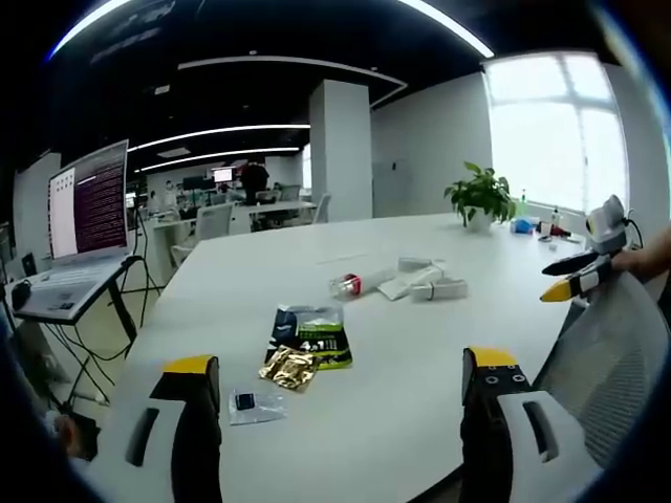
The z-distance from the camera to point (318, 92) is 9.4 ft.
In this photo, of point (451, 89) and point (372, 400), the more distant one is point (451, 89).
The range from the camera to point (269, 215) is 11.8 ft.
The estimated depth of point (296, 381) from the camera is 0.8 ft.
